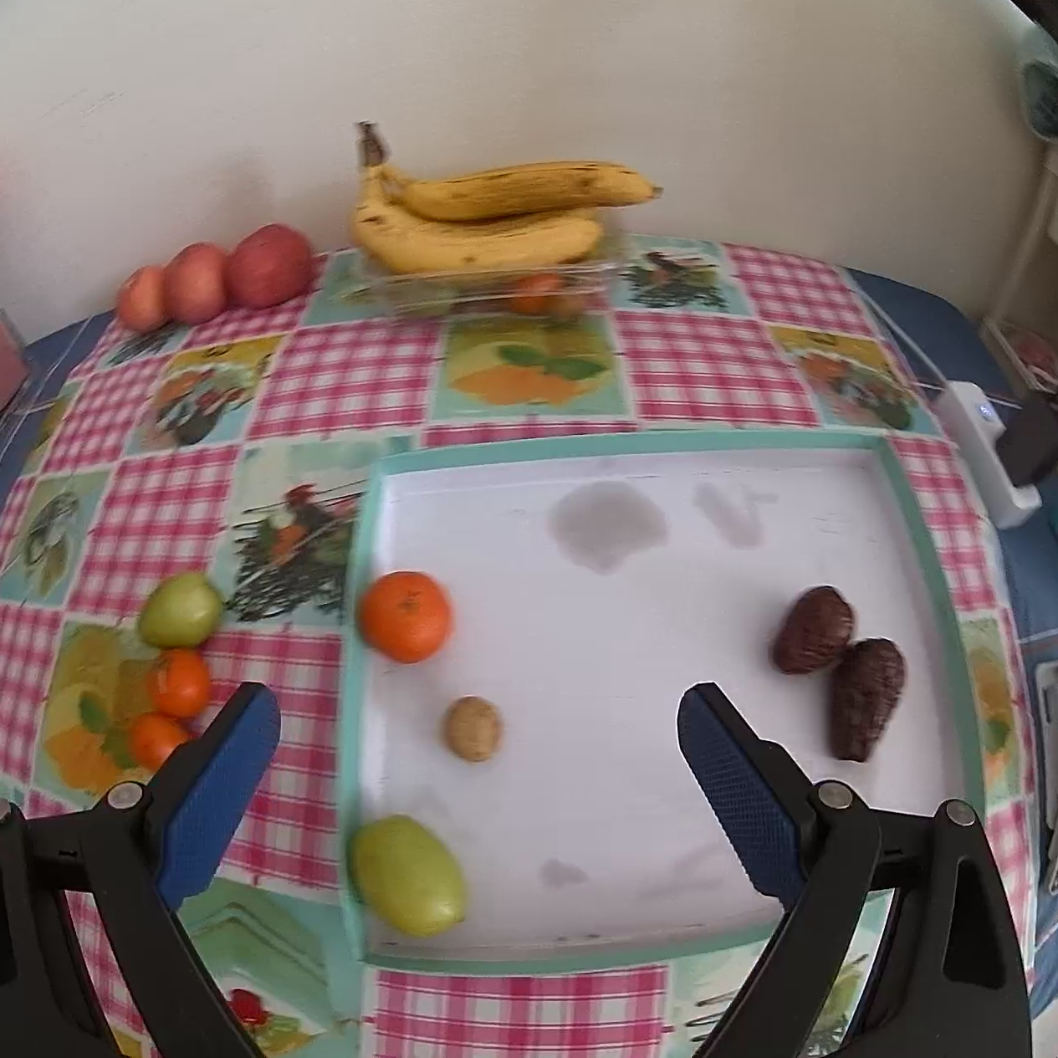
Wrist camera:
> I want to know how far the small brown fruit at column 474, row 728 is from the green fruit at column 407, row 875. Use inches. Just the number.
2.5
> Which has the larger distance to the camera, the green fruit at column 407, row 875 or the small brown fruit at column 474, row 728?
small brown fruit
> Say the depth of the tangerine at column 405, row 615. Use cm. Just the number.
20.4
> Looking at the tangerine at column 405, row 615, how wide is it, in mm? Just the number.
41
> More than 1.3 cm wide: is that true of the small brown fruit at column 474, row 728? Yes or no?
yes
